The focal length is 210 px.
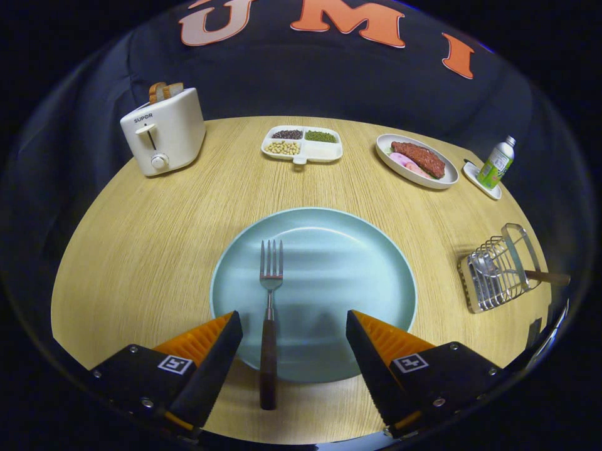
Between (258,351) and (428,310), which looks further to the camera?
(428,310)

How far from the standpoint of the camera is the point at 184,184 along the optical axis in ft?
1.011

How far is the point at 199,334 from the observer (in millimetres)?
99

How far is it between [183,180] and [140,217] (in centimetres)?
10.8

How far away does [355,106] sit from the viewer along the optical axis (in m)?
0.548

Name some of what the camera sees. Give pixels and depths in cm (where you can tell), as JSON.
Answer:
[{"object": "small bottle", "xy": [497, 163]}, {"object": "light blue plate", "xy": [340, 276], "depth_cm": 20.9}, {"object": "white toaster", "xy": [164, 134], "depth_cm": 25.6}, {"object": "wire cutlery holder", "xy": [500, 269]}, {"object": "fork", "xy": [269, 314], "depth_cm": 16.4}]

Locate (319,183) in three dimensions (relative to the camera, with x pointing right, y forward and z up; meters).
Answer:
(0.029, 0.318, 0.076)

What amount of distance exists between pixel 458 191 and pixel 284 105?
574 mm

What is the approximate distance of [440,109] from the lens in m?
0.492

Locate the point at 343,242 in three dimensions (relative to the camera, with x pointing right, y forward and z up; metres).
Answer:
(0.050, 0.236, -0.023)

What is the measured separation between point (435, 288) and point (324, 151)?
31.9 cm

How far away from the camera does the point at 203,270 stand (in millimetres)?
208

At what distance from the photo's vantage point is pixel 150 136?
9.63 inches

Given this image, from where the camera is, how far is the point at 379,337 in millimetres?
99

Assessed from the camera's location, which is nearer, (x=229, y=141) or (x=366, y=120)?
(x=229, y=141)

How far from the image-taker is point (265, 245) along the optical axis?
0.224 meters

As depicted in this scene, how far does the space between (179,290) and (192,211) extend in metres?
0.135

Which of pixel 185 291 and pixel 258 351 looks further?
pixel 185 291
